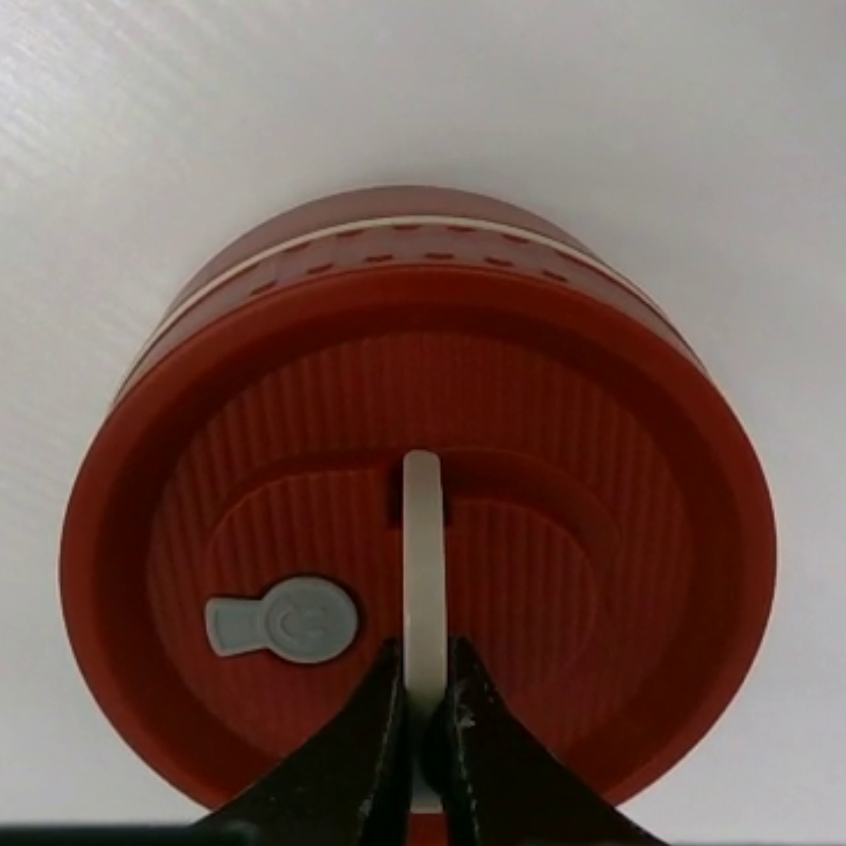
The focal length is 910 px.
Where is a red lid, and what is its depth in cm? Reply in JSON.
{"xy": [372, 327], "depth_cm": 12.7}
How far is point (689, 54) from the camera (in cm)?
16.4
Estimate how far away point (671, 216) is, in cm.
18.0
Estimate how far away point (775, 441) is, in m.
0.209
